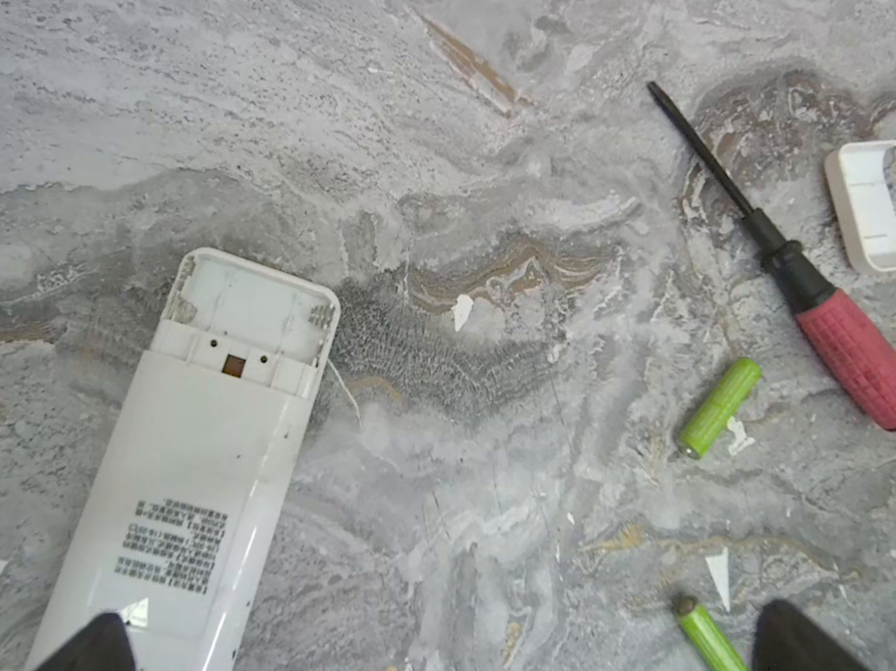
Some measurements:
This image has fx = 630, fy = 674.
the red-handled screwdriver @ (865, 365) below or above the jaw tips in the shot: above
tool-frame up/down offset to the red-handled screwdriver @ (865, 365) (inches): down: 1.9
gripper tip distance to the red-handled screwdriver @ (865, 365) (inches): 8.8
